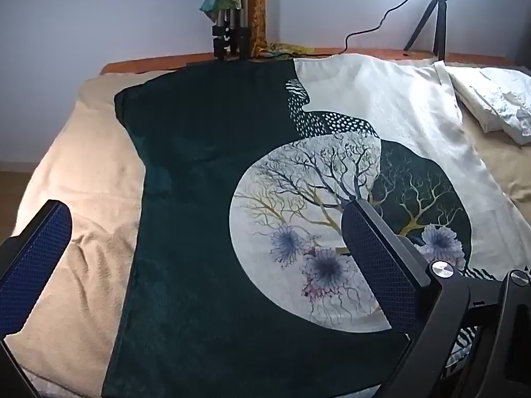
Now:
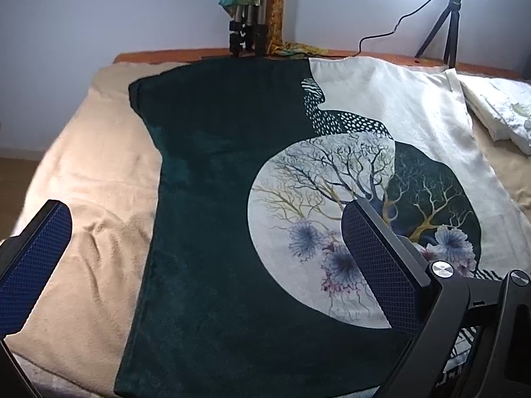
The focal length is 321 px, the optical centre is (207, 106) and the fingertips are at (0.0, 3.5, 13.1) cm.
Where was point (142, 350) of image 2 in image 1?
[127, 357]
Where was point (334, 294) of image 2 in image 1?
[315, 299]
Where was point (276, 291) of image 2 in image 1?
[257, 297]
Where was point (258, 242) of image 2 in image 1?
[239, 249]
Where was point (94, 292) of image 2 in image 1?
[83, 302]
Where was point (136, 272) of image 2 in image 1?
[122, 282]
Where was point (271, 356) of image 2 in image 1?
[252, 360]
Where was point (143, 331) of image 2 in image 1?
[128, 338]
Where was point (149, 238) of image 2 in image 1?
[133, 248]
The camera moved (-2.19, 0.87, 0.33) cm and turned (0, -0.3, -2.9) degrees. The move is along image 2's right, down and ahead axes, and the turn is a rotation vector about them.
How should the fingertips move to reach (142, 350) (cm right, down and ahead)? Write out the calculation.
Same point in image 1: (127, 357)
Lens distortion: too large to triangulate
Depth by eye ≈ 18.2 cm
Right of the camera ≈ -4.8 cm
Down from the camera ≈ 18.0 cm
Offset = (right, down, depth) - fingertips = (-4.8, 18.0, 18.2) - (0.0, 3.5, 13.1) = (-4.8, 14.5, 5.1) cm
Would closing now pinch that exact spot? no
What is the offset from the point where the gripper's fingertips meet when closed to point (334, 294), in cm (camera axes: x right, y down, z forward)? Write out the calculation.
Same point in image 1: (315, 299)
Lens distortion: too large to triangulate
Depth by eye ≈ 21.5 cm
Right of the camera ≈ 10.4 cm
Down from the camera ≈ 15.4 cm
Offset = (right, down, depth) - fingertips = (10.4, 15.4, 21.5) - (0.0, 3.5, 13.1) = (10.4, 11.9, 8.4) cm
Would closing now pinch that exact spot? no
